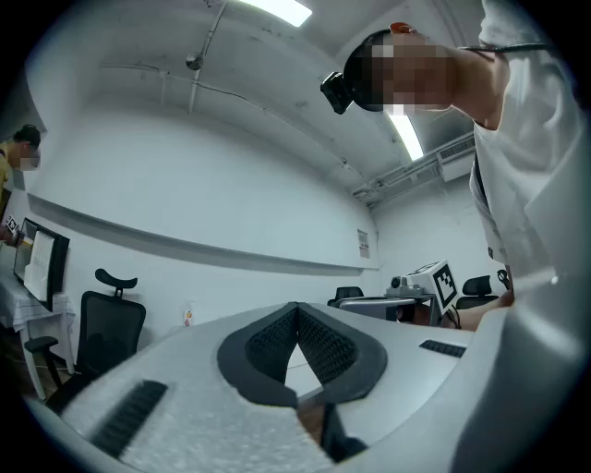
- How far off is the spot at (376, 159) from whoever took this picture? Give it in m. Use a full sentence.
- From the viewpoint of this photo, the spot at (376, 159) is 2.11 m away.
- depth of the spot at (220, 187)
Give it in m. Use a full sentence.
- Seen from the camera, the spot at (220, 187) lies at a depth of 1.26 m.
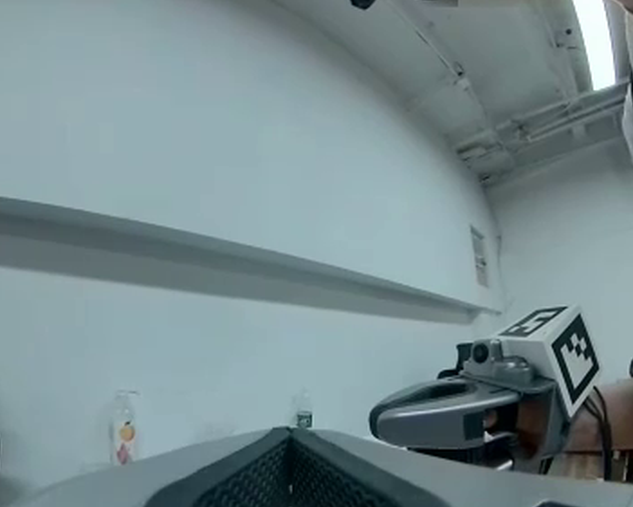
- How far off is the spot at (172, 359) from whoever took this picture? Give it in m. Use a full sentence.
- From the viewpoint of this photo, the spot at (172, 359) is 0.76 m away.
- depth of the spot at (238, 352)
Give it in m. Use a full sentence.
- Seen from the camera, the spot at (238, 352) lies at a depth of 0.92 m.
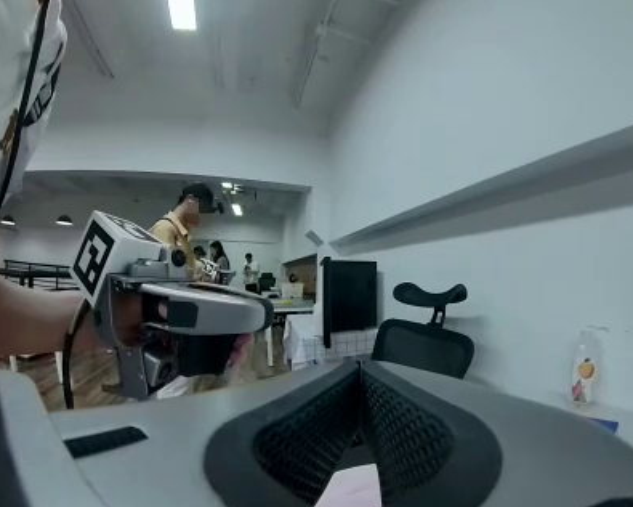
- How far off is the spot at (221, 177) from whoever took this picture? Give it in m. Use a full sentence.
- From the viewpoint of this photo, the spot at (221, 177) is 2.45 m away.
- depth of the spot at (411, 31)
Give it in m. Use a full sentence.
- Seen from the camera, the spot at (411, 31) lies at a depth of 1.09 m.
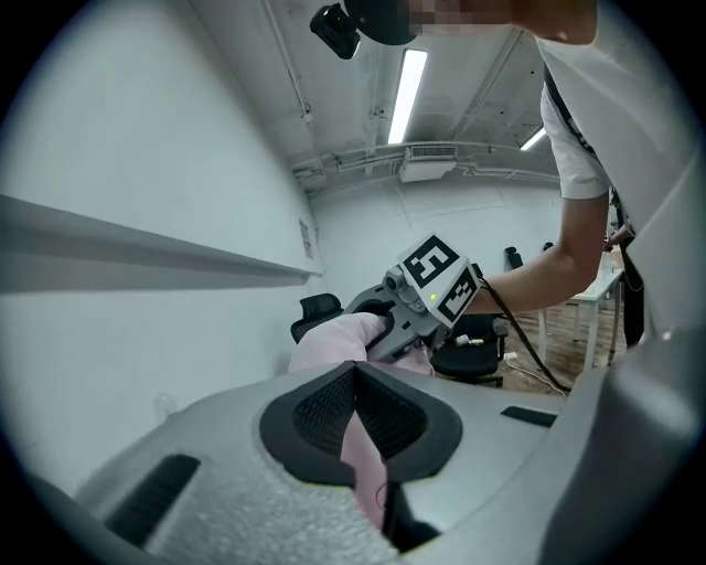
- How far off is the spot at (493, 337) from whoever took this picture? Give it in m. Use a full sentence.
- From the viewpoint of this photo, the spot at (493, 337) is 1.16 m away.
- depth of the spot at (485, 348)
Give it in m. Use a full sentence.
- Seen from the camera, the spot at (485, 348) lies at a depth of 1.12 m.
